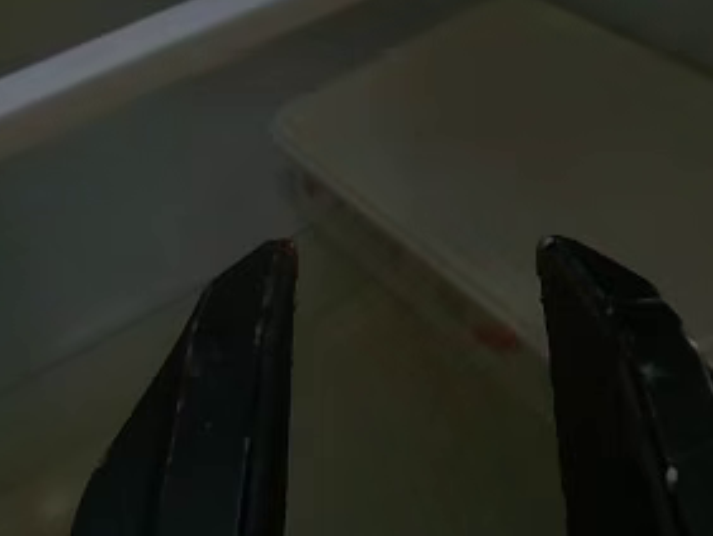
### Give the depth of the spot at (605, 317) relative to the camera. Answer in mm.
around 89 mm

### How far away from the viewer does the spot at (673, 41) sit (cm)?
around 34.6 cm

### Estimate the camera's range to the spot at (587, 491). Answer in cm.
around 8.9 cm

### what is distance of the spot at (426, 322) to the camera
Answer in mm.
around 347 mm

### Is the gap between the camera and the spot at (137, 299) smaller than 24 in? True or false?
true

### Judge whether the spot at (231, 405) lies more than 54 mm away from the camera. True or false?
true

